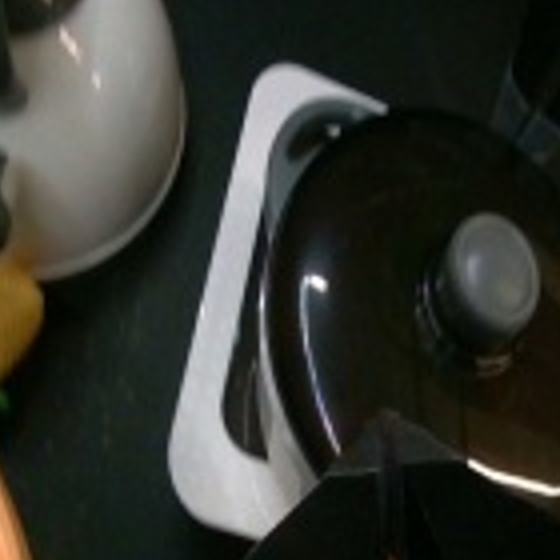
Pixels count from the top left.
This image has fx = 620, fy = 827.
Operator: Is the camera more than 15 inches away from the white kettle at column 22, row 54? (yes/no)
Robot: No
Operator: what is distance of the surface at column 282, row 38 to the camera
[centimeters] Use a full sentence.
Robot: From the lens, the surface at column 282, row 38 is about 31.7 centimeters away.
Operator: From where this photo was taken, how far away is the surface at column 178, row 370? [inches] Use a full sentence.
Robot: Measured from the camera, the surface at column 178, row 370 is 9.8 inches away.
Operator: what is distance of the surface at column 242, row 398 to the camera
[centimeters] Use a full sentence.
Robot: Seen from the camera, the surface at column 242, row 398 lies at a depth of 22.3 centimeters.
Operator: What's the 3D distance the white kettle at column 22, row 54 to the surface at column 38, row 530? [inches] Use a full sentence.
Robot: The segment joining the white kettle at column 22, row 54 and the surface at column 38, row 530 has a length of 4.6 inches.
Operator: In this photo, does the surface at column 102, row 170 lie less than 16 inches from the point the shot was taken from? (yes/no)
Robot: Yes
